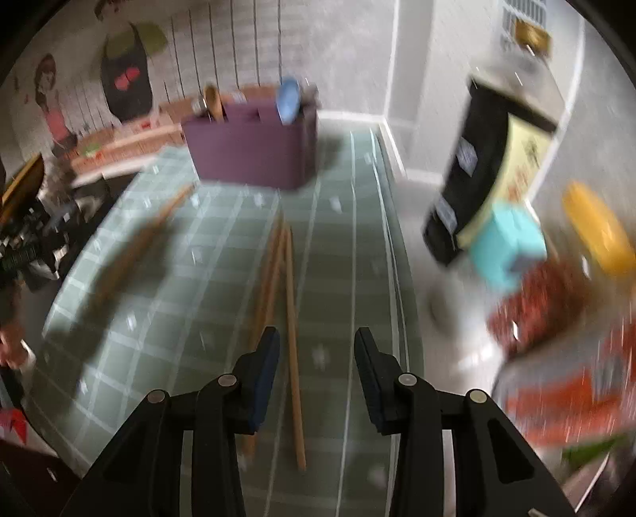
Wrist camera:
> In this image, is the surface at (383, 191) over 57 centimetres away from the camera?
No.
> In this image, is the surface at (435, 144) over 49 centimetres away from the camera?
No.
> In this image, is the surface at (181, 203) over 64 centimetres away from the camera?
No.
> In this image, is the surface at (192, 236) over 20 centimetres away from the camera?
Yes.
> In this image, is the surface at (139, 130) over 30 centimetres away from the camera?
Yes.
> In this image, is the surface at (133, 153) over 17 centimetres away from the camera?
Yes.
